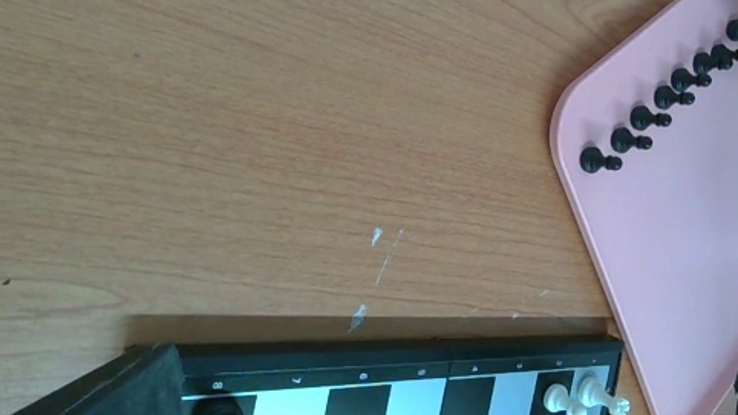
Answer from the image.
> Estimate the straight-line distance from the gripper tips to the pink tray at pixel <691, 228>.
Around 377 mm to the pink tray at pixel <691, 228>.
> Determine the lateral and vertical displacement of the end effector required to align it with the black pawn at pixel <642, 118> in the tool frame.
In gripper coordinates, pointing the fingers straight at the black pawn at pixel <642, 118> calls for a shift of 113 mm to the right and 56 mm down.
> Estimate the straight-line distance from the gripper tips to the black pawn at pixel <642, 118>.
Around 303 mm to the black pawn at pixel <642, 118>.
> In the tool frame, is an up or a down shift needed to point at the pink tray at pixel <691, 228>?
In the gripper frame, pointing straight at the pink tray at pixel <691, 228> requires the gripper to move down.
